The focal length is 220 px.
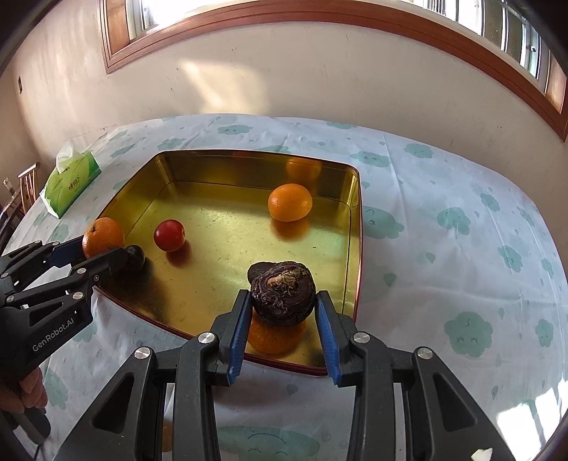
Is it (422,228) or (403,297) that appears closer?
(403,297)

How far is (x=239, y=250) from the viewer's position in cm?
19.3

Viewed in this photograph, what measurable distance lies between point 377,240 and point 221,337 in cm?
16.9

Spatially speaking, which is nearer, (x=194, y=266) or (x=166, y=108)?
(x=194, y=266)

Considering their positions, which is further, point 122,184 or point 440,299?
point 122,184

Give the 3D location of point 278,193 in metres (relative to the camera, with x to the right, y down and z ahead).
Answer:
(-0.004, -0.043, 0.195)

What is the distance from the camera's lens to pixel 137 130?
42.4 cm

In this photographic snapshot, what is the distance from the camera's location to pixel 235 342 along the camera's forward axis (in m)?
0.078

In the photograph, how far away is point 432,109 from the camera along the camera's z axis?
1.135 ft

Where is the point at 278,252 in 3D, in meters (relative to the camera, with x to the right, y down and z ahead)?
(-0.003, 0.010, 0.191)

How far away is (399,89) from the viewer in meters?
0.349

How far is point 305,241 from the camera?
0.198 metres

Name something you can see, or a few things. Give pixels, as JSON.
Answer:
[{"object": "chair", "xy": [25, 184]}, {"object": "dark brown water chestnut", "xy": [283, 297]}]

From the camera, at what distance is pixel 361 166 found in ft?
0.899

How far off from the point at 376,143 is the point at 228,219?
11.01 inches

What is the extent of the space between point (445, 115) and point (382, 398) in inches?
22.52

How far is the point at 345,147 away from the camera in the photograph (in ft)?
1.014

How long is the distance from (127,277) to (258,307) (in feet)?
0.502
